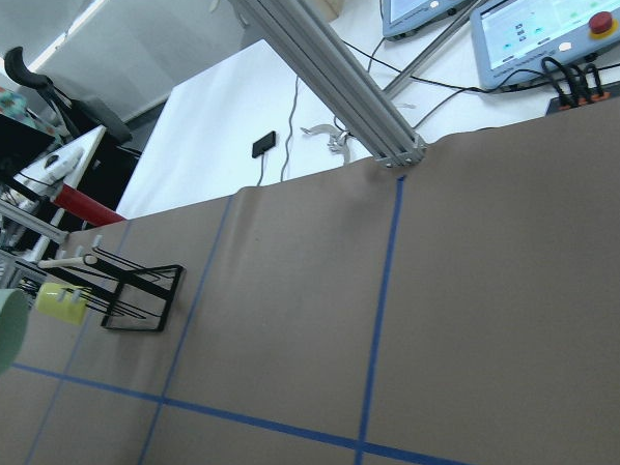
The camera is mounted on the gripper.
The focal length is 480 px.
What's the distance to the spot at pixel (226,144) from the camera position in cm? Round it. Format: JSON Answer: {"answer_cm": 124}
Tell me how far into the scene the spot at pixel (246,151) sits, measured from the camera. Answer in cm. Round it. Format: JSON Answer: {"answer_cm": 115}
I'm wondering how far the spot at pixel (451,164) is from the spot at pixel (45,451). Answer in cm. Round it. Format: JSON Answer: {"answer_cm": 88}
